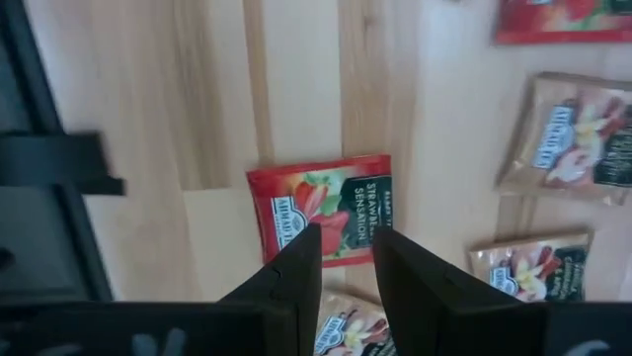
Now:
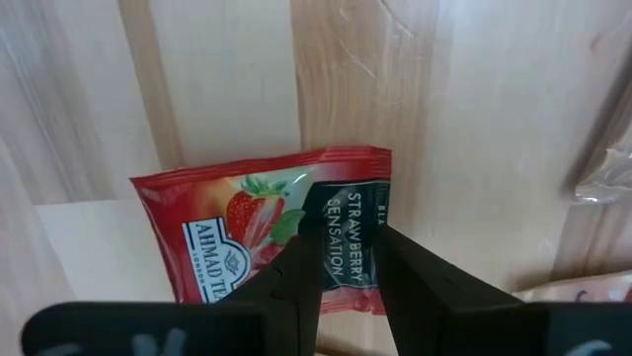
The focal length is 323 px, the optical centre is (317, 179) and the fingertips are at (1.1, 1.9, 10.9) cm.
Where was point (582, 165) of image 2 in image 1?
[502, 171]
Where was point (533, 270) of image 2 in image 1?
[481, 237]
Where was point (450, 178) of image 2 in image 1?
[428, 176]
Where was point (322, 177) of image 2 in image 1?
[351, 174]
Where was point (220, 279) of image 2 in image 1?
[289, 233]
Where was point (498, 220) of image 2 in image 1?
[457, 203]
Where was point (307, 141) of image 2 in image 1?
[345, 150]
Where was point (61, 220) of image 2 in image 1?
[197, 200]
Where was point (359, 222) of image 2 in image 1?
[375, 202]
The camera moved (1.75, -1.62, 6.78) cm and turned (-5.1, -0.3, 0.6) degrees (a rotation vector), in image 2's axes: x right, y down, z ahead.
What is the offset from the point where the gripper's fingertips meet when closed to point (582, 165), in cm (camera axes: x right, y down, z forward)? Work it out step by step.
In image 1: (502, 171)
Lens distortion: small
Corrected for the turn = (502, 171) rotated by (5.1, 0.3, -0.6) degrees = (505, 140)
Shift in x = 505 − 582 = -77 px
Pixels from centre = 505 − 317 = 188 px
Depth = (focal length × move right − pixels from centre × move ahead) ÷ shift = (323 × 1.75 − 188 × 6.78) ÷ (-77) = (565.25 − 1274.64) ÷ (-77) = -709.39 ÷ (-77) = 9.2 cm
Right of the camera = (x − centre x) × depth ÷ focal length = (582 − 317) × 9.2 ÷ 323 = 7.5 cm
Down from the camera = (y − centre y) × depth ÷ focal length = (165 − 179) × 9.2 ÷ 323 = -0.4 cm
From the fingertips = (right, down, depth) − fingertips = (7.5, -0.4, 9.2) − (1.1, 1.9, 10.9) = (6.4, -2.3, -1.7) cm
Between the fingers? no
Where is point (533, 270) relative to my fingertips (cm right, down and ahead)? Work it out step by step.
In image 1: (481, 237)
Lens distortion: small
Corrected for the turn = (481, 237) rotated by (5.1, 0.3, -0.6) degrees = (482, 206)
Shift in y = 206 − 270 = -64 px
Pixels from centre = 206 − 179 = 27 px
Depth = (focal length × move down − pixels from centre × move ahead) ÷ shift = (323 × (-1.62) − 27 × 6.78) ÷ (-64) = (-523.26 − 183.06) ÷ (-64) = -706.32 ÷ (-64) = 11.0 cm
Right of the camera = (x − centre x) × depth ÷ focal length = (533 − 317) × 11.0 ÷ 323 = 7.4 cm
Down from the camera = (y − centre y) × depth ÷ focal length = (270 − 179) × 11.0 ÷ 323 = 3.1 cm
From the fingertips = (right, down, depth) − fingertips = (7.4, 3.1, 11.0) − (1.1, 1.9, 10.9) = (6.3, 1.2, 0.1) cm
Between the fingers? no
